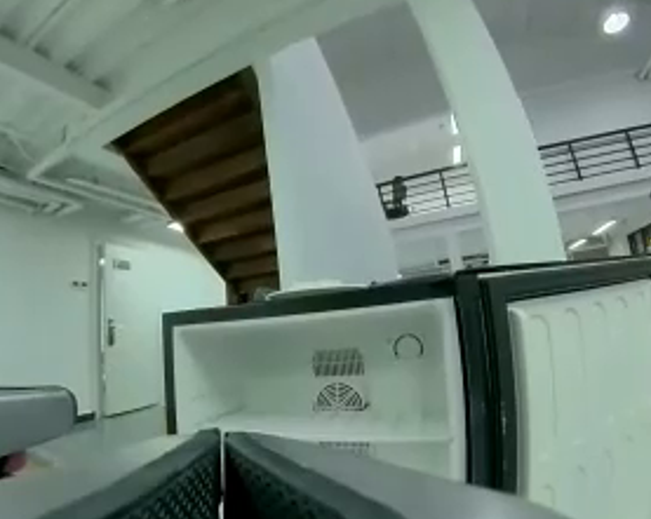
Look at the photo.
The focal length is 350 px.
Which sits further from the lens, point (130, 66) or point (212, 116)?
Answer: Point (212, 116) is further.
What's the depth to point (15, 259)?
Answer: The camera is 8.4 feet from point (15, 259).
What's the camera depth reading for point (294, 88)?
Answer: Roughly 6.9 feet from the viewpoint.
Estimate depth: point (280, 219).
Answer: Roughly 5.6 feet from the viewpoint.
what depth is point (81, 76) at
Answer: Maybe 5.9 feet.
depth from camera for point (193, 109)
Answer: Its depth is about 7.2 feet.
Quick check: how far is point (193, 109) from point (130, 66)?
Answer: ~1.7 feet
